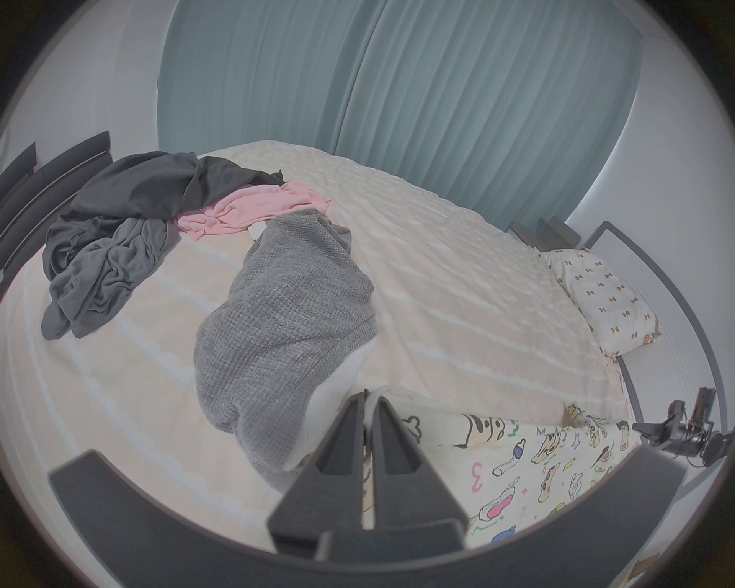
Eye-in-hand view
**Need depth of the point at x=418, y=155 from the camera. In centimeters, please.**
102.1 cm.

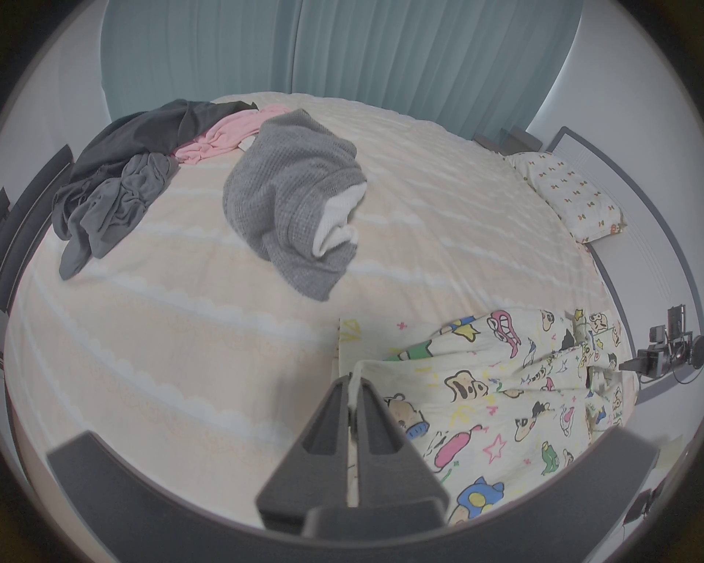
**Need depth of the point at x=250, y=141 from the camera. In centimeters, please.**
26.8 cm.

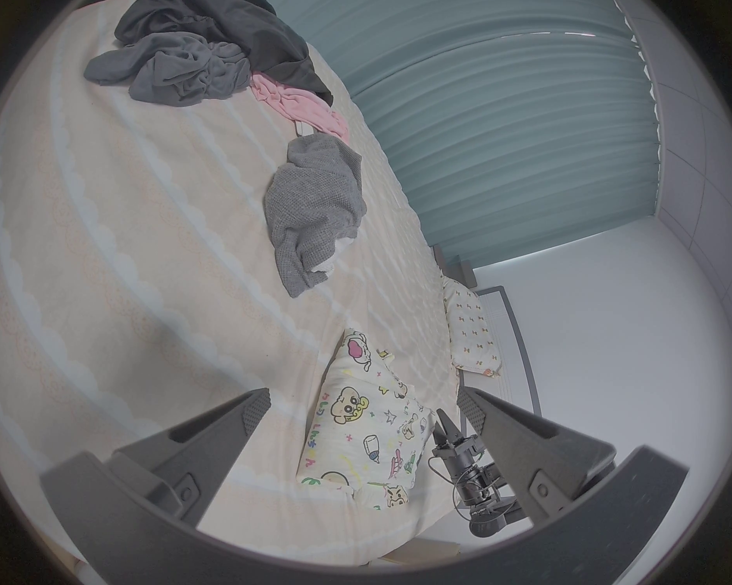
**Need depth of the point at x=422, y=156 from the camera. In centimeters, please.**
118.9 cm.

